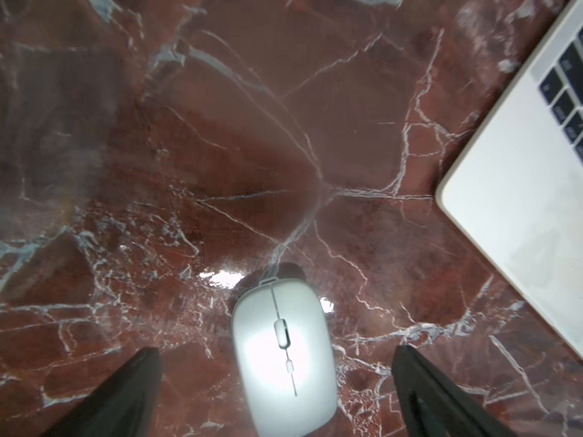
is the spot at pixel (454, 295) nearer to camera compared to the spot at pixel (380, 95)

No.

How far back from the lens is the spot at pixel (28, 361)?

That's 12.1 cm.

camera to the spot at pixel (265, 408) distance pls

It's roughly 14.2 cm from the lens.

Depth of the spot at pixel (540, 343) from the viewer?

Around 24.2 cm.

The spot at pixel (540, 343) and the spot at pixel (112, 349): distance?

Looks like 35.0 cm.

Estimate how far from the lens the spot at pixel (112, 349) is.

The camera is 13.3 cm from the spot at pixel (112, 349).

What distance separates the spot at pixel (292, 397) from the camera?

I'd estimate 14.5 cm.

